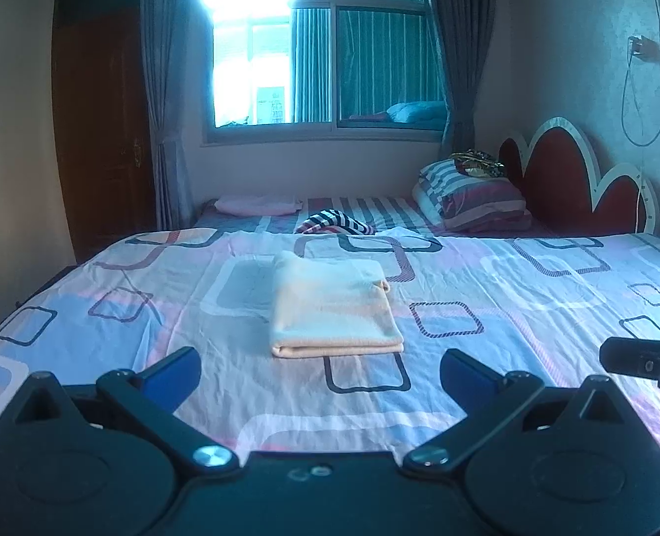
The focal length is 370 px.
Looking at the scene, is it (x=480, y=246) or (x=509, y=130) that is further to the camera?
(x=509, y=130)

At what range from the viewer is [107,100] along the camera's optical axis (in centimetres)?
199.3

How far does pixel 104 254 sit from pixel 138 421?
0.858 meters

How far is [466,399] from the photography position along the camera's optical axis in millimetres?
117

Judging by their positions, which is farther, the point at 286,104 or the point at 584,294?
the point at 286,104

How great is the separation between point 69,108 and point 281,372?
2.711 metres

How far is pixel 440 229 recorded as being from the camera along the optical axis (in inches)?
70.96

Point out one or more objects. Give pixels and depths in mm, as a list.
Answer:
- pale peach garment [334,307]: 563 mm
- wooden door [99,126]: 2066 mm
- red headboard [579,181]: 1459 mm
- patterned bed sheet [529,304]: 618 mm

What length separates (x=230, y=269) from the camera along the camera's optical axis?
0.736m

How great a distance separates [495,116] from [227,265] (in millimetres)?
2232

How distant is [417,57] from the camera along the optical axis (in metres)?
2.217

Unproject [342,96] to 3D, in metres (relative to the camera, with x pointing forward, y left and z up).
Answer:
(2.284, -0.090, 1.152)

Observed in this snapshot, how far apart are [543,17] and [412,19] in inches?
36.62

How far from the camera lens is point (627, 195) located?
44.34 inches

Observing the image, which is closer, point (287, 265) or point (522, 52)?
point (287, 265)

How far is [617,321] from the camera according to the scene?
21.35 inches

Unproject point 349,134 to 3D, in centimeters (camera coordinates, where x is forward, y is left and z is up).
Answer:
(226.4, -13.0, 86.0)

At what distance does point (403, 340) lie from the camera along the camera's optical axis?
0.510 metres
